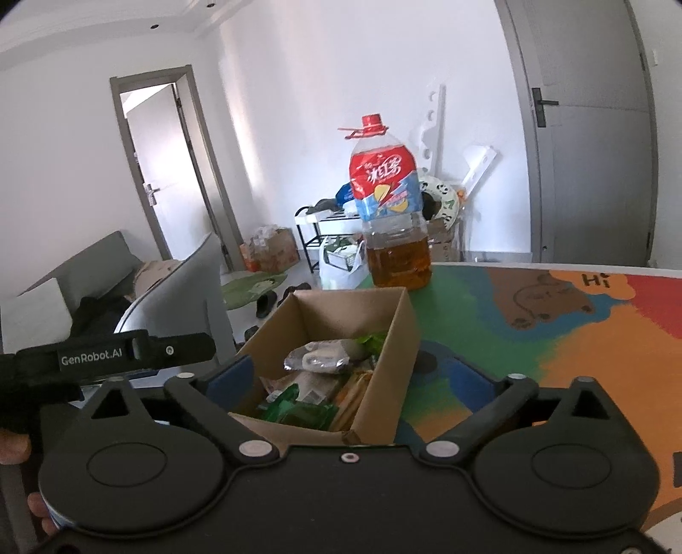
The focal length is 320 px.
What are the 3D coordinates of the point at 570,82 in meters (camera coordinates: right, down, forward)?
(1.199, -1.079, 1.158)

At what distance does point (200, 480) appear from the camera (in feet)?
0.142

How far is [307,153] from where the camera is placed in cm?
223.0

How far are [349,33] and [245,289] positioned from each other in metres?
2.067

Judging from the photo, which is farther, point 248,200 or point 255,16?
point 248,200

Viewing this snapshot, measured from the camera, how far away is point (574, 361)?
30.3 centimetres

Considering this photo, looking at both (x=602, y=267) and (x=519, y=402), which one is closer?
(x=519, y=402)

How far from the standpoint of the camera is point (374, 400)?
0.749 ft

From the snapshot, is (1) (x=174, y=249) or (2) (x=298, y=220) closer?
(2) (x=298, y=220)

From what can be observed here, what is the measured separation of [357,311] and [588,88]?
183.7 centimetres

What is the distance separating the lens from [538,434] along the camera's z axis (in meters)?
0.055

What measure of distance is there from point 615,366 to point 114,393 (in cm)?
43.6

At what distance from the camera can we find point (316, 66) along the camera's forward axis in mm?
1816

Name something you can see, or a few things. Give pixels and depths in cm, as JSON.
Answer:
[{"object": "bottle", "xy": [391, 220], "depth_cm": 48.7}, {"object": "snacks", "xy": [316, 380], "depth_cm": 31.8}, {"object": "cardboard box", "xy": [391, 363], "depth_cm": 26.9}, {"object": "grey sofa", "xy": [85, 273], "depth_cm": 146.9}]

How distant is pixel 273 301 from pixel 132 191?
4.468 feet

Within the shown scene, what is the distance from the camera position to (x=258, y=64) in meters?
1.997

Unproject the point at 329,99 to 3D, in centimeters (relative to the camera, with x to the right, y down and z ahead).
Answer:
(-14.0, -123.3, 192.0)

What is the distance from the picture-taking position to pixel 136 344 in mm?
140
